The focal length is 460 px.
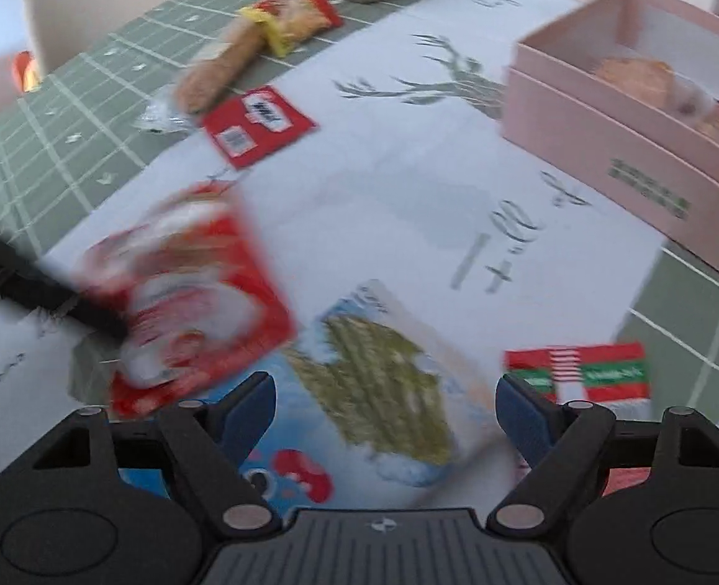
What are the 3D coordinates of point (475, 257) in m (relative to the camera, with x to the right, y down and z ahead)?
(0.056, -0.017, 0.222)

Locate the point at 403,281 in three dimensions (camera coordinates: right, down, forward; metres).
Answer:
(0.021, -0.005, 0.220)

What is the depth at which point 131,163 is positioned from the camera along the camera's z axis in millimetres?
303

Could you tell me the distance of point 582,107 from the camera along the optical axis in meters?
0.20

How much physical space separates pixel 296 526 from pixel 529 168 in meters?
0.24

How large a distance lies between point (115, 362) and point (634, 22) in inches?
17.50

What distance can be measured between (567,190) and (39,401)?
31.6cm

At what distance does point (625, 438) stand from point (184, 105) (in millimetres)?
327

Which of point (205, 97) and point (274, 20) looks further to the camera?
point (274, 20)

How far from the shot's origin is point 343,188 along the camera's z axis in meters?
0.26

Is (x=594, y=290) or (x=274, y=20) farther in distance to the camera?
(x=274, y=20)

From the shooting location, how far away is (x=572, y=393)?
0.17 meters

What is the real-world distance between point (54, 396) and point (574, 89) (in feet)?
1.03

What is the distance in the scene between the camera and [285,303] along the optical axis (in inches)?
8.67

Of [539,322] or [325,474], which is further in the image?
[539,322]

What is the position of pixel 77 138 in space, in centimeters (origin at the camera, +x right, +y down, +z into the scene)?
(-25.2, -13.1, 34.0)

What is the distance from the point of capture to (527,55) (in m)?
0.21

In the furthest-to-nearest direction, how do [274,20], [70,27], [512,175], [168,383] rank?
[70,27], [274,20], [512,175], [168,383]

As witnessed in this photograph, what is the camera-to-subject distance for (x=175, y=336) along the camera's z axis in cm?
19.8

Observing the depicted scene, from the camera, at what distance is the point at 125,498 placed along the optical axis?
0.06 metres

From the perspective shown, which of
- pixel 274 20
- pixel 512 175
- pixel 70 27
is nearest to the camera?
pixel 512 175

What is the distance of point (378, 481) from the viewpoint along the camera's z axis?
0.527 feet

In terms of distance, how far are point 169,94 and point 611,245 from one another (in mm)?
306
